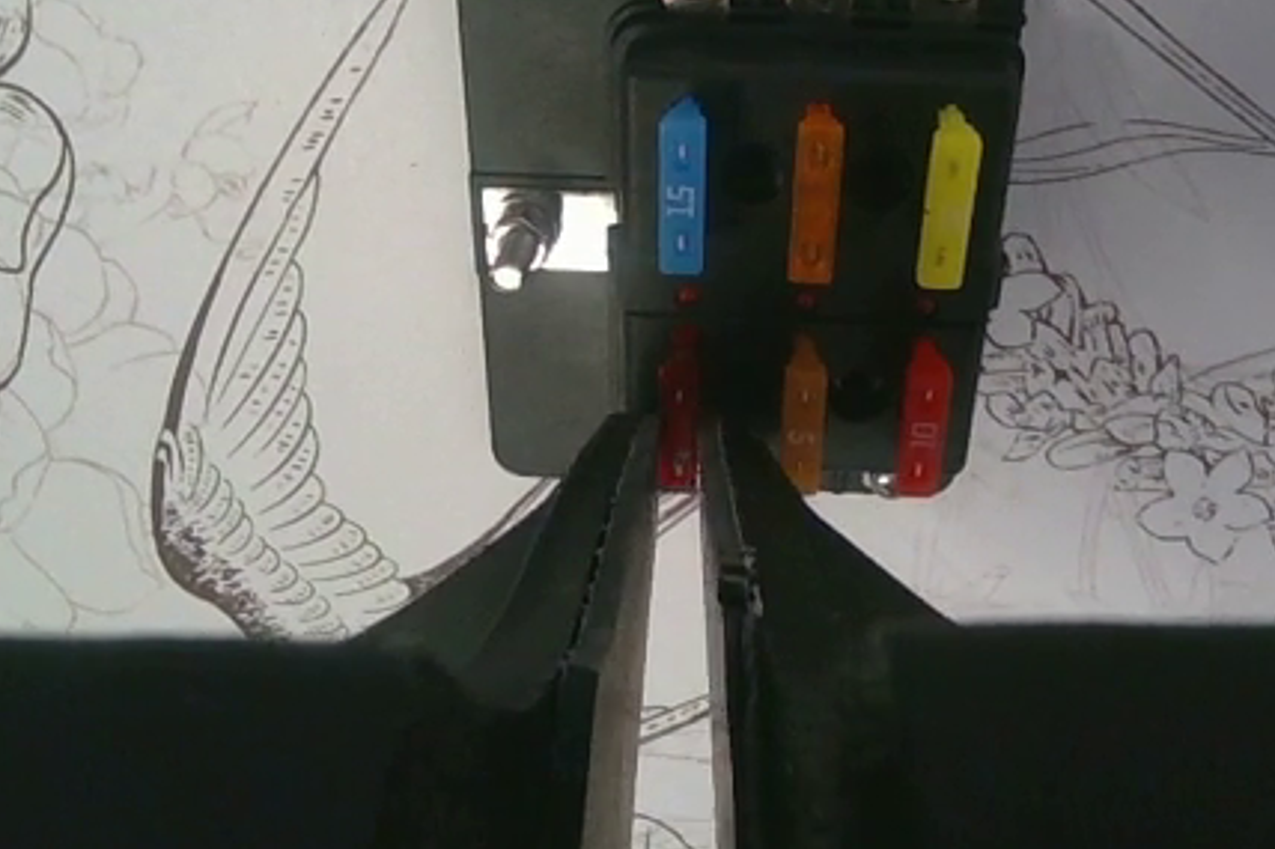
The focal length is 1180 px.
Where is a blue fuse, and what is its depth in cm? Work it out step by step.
Pixel: (680, 129)
Opposite edges: (683, 99), (683, 275)
Apparent size = 275 - 99 = 176 px
True size ≈ 2.2 cm
Distance = focal length * true size / apparent size = 1180 * 2.2 / 176 = 14.8 cm
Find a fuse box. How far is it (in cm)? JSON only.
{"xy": [740, 108], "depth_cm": 14.1}
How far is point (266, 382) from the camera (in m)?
0.183
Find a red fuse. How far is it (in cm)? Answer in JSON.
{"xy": [927, 382], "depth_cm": 15.3}
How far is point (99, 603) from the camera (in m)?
0.208
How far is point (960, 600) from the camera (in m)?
0.195
